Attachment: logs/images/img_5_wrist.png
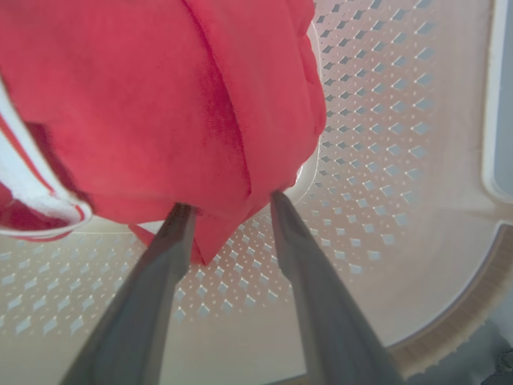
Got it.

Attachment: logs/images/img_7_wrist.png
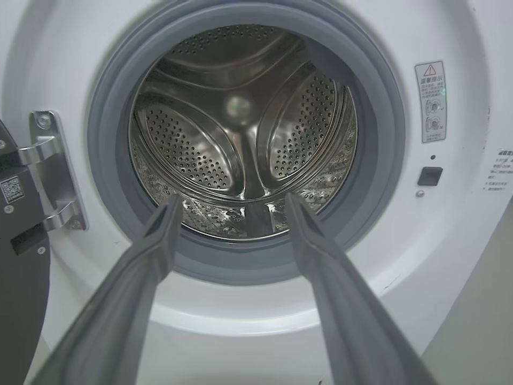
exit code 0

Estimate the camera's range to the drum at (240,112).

About 63.9cm

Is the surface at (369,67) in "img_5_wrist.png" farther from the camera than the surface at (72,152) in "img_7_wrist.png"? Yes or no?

No

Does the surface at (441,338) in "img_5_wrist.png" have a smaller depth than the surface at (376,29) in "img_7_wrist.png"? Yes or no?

Yes

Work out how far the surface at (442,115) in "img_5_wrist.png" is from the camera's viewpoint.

About 14.6cm

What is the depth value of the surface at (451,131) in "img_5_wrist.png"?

About 14.1cm

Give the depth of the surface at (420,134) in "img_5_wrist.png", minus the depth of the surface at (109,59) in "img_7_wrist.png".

-7.0cm

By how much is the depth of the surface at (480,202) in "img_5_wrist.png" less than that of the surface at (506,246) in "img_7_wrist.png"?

85.8cm

